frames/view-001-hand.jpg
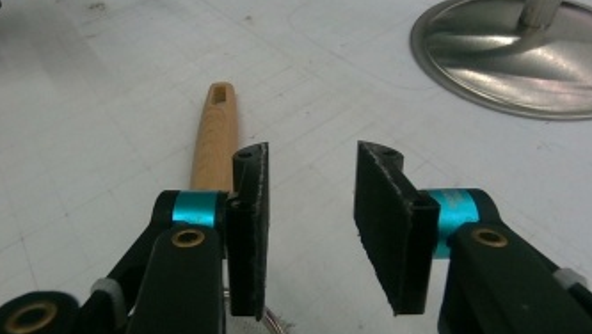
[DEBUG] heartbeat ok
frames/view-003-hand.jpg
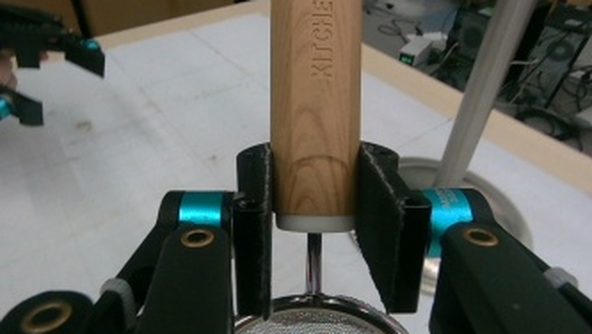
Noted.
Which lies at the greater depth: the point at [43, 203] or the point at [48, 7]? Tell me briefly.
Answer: The point at [48, 7] is deeper.
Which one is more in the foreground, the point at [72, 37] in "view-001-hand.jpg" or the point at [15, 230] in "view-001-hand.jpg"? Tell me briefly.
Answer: Closer: the point at [15, 230] in "view-001-hand.jpg"
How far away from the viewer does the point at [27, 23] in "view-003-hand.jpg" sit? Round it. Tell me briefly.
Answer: Looks like 31 centimetres.
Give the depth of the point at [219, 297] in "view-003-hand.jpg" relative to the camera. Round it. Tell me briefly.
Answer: Looks like 5 centimetres.
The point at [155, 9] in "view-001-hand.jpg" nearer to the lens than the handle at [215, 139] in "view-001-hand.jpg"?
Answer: nope
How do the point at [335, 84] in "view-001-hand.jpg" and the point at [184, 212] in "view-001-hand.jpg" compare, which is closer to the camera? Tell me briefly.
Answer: The point at [184, 212] in "view-001-hand.jpg" is closer to the camera.
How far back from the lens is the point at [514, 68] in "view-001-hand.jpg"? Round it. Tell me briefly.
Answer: That's 24 centimetres.
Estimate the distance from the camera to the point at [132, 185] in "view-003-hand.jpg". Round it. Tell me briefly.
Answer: I'd estimate 34 centimetres.
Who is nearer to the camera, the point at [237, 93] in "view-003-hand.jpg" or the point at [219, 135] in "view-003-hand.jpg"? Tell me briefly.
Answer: The point at [219, 135] in "view-003-hand.jpg", I think.
